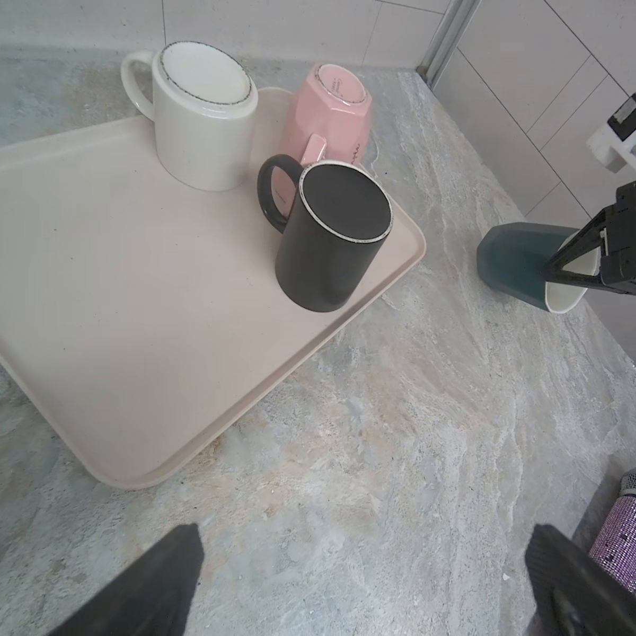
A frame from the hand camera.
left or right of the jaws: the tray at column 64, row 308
left

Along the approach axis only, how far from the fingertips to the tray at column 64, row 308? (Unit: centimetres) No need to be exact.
approx. 17 cm

